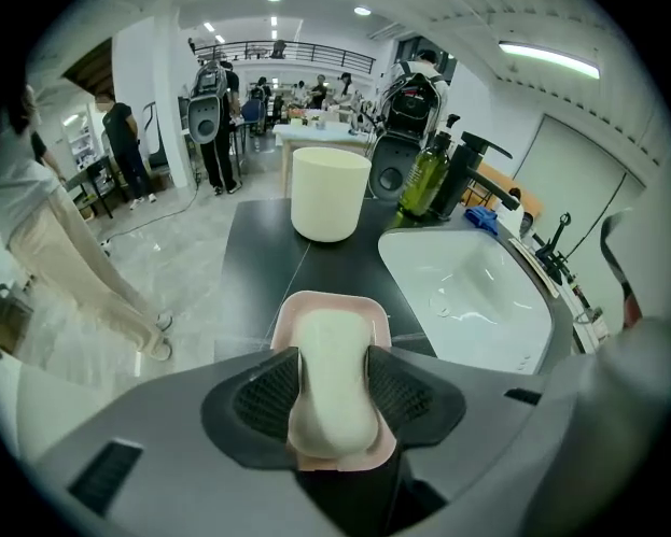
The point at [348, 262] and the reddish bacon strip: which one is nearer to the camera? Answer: Not found
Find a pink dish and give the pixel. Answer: [317, 302]
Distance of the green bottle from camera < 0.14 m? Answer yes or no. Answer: No
